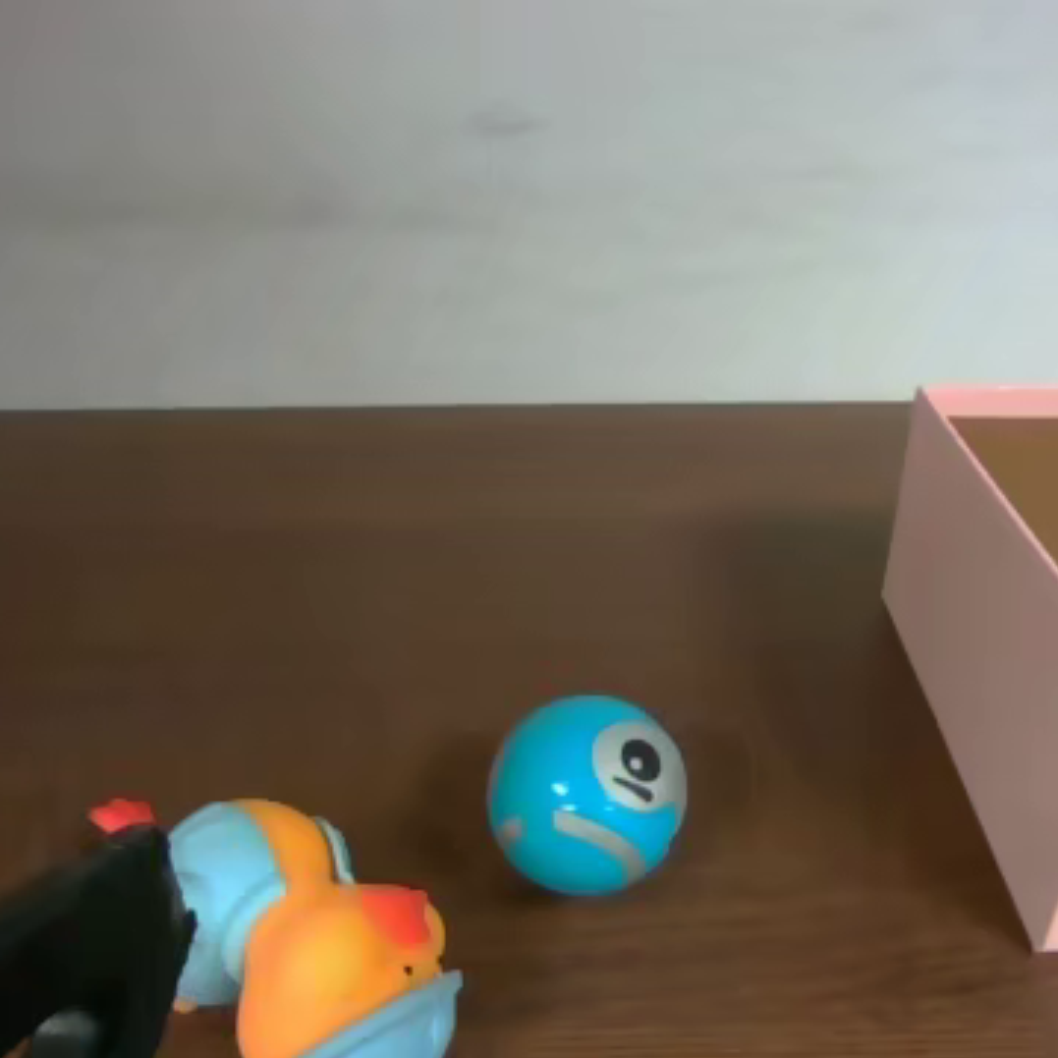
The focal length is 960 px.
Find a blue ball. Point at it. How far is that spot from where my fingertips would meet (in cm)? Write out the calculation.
Where the fingertips would meet: at (638, 871), depth ≈ 9.5 cm
Blue ball: at (590, 764), depth ≈ 26.2 cm
Forward = object depth - fingertip depth = 26.2 - 9.5 = 16.7 cm
Right of the fingertips ≈ -1.5 cm
Down from the fingertips ≈ 3.0 cm
Total distance = √(forward² + right² + down²) = √(16.7² + (-1.5)² + 3.0²) = 17.0 cm
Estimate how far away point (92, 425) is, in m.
0.583
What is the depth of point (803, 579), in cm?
44.7
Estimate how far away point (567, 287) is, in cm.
58.2
